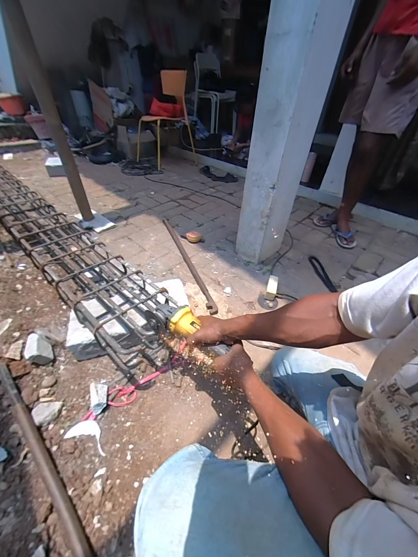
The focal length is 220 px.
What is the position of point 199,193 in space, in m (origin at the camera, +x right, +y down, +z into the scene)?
(-0.090, -0.780, 2.029)

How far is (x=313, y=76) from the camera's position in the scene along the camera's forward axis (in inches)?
32.90

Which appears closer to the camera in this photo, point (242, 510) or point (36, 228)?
point (242, 510)

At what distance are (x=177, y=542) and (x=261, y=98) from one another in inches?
43.45

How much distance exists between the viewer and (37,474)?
0.502 m

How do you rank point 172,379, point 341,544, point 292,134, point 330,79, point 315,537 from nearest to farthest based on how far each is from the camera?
point 341,544, point 315,537, point 172,379, point 292,134, point 330,79

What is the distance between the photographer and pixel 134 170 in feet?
8.314

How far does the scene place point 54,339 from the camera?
2.493ft

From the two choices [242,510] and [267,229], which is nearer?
[242,510]

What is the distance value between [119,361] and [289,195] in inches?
36.79

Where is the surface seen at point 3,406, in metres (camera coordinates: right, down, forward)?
(-0.549, 0.341, 0.591)

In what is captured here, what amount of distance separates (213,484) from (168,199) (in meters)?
1.911

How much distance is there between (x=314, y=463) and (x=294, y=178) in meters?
0.971

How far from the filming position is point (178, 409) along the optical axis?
2.148ft

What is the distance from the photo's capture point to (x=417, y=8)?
2.948 ft

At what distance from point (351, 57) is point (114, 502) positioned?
1941 millimetres

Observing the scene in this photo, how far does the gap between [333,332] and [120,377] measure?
0.652 metres

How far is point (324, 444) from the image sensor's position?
280 millimetres

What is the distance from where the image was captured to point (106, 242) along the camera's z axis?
1.337 m

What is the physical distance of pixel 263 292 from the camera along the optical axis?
104.6cm

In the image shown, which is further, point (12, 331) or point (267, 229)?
point (267, 229)

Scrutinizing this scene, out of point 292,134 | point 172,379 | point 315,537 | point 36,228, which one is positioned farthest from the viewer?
point 36,228

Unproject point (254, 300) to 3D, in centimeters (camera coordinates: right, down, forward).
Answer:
(20.6, 10.1, 100.7)
